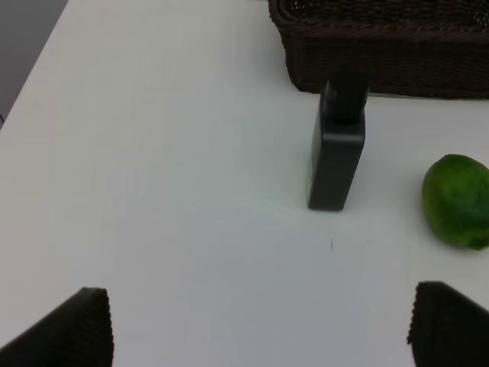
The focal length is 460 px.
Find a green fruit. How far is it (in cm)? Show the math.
Pixel: (458, 200)
Edge pixels: (455, 154), (455, 247)
Apparent size = 247 - 154 = 93 px
Physical size ≈ 8.0 cm
Depth = focal length * physical size / apparent size = 460 * 8.0 / 93 = 39.6 cm
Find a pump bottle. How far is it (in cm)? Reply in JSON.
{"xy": [336, 152], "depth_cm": 35.8}
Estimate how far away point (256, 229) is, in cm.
42.1
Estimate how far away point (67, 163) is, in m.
0.458
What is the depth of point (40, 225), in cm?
41.7
